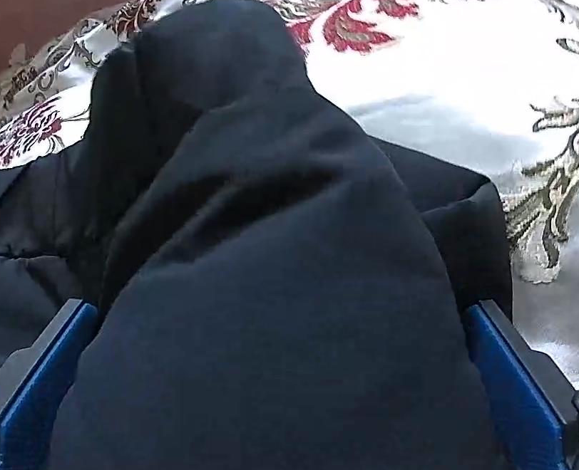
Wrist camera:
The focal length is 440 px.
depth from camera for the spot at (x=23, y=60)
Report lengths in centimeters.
approx. 117.7 cm
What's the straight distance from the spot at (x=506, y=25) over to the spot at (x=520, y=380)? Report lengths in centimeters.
approx. 15.1 cm
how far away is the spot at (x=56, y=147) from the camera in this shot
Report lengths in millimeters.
approx. 387 mm
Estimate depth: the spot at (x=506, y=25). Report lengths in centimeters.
approx. 15.8 cm
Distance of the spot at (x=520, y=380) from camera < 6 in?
yes
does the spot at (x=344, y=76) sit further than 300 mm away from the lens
no
